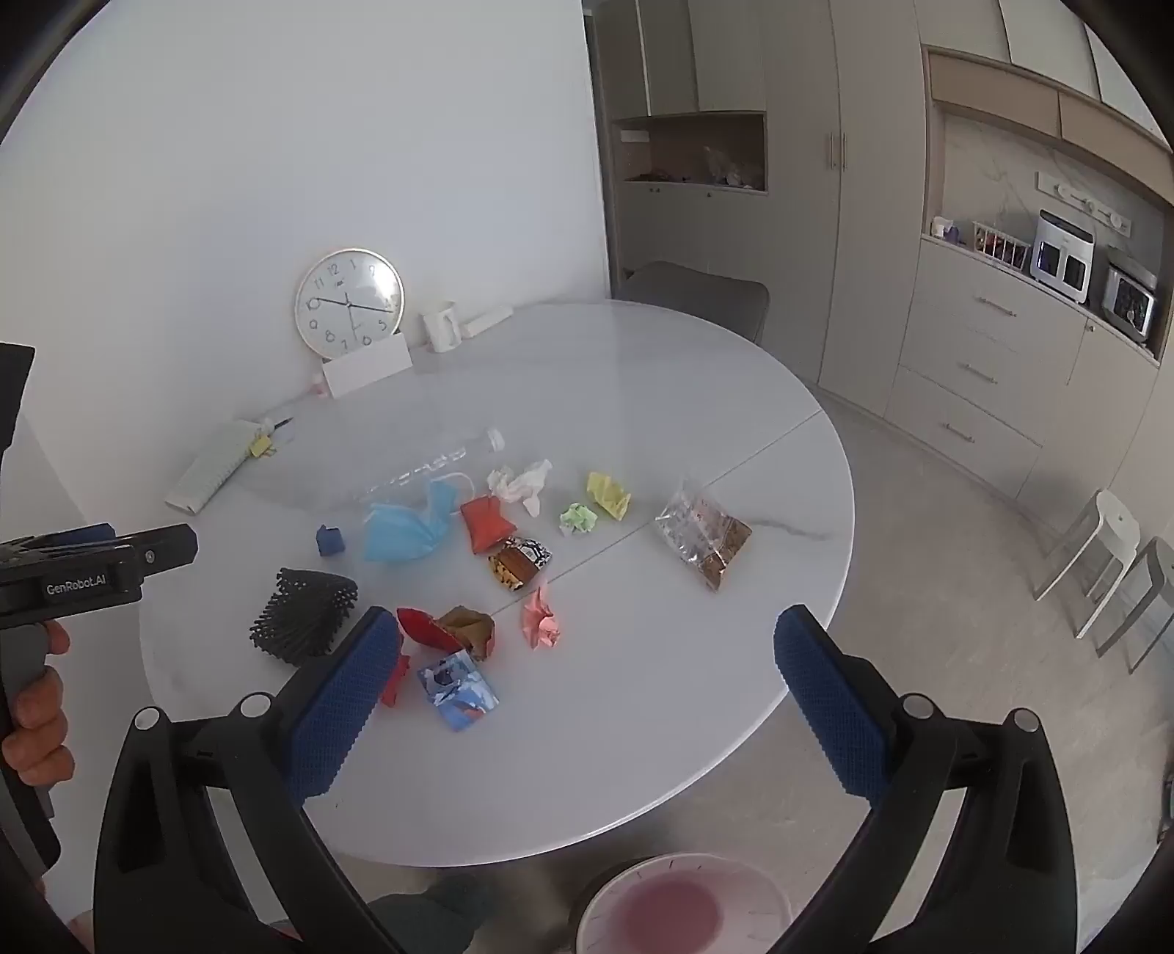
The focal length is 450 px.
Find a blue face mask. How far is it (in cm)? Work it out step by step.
Position in the image: (401, 534)
Opposite edges: (404, 506), (424, 556)
Size in pixels = √((424 - 404)² + (556 - 506)²) = 54 px
Actual size ≈ 6.0 cm
Distance = focal length · actual size / size in pixels = 450 · 6.0 / 54 = 50.0 cm
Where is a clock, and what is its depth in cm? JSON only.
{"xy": [348, 306], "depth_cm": 82.3}
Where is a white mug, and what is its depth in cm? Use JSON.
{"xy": [442, 329], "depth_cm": 91.3}
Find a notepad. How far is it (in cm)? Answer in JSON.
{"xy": [226, 452], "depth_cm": 69.7}
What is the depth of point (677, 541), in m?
0.44
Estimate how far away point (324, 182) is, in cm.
66.3
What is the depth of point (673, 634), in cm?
40.1
